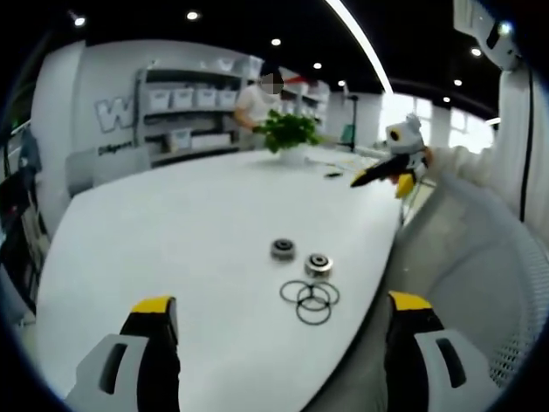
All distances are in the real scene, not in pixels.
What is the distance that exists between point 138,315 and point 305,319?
185 millimetres

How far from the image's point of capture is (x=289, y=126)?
34.51 inches

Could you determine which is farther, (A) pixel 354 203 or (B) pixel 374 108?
(B) pixel 374 108

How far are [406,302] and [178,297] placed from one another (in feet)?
0.824

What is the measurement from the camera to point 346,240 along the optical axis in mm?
350

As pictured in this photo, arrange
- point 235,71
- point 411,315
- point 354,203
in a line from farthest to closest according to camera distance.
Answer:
point 235,71 > point 354,203 > point 411,315

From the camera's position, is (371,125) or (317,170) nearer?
(317,170)

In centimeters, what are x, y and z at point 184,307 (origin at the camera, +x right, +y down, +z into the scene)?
(-11.5, 12.9, 19.1)

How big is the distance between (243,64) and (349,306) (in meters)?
3.069

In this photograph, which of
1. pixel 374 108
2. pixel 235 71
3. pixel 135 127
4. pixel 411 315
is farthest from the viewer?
pixel 374 108

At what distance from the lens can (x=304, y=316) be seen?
194 millimetres

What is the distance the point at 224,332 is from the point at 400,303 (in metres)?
0.180

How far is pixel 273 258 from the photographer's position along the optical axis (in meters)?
0.295

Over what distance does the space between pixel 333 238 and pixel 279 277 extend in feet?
0.503

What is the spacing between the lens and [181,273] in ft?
0.807

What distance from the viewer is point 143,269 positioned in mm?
238

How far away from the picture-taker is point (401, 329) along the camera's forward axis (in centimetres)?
5.6

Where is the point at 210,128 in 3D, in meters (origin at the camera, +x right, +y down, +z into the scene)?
(-1.048, -1.275, 2.742)

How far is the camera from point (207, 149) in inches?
94.28

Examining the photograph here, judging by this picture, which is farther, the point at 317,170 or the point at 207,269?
the point at 317,170

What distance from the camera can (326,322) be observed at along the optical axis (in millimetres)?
184

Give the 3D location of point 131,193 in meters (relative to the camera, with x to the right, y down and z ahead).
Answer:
(-0.555, -0.054, 0.562)

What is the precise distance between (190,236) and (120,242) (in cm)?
17.5
